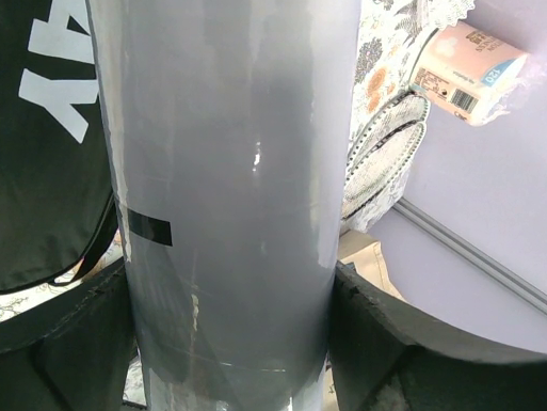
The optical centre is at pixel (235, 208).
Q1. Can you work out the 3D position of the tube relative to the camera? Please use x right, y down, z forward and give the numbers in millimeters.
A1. (-2, -29, 74)

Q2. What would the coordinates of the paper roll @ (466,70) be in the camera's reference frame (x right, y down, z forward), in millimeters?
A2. (303, -180, 539)

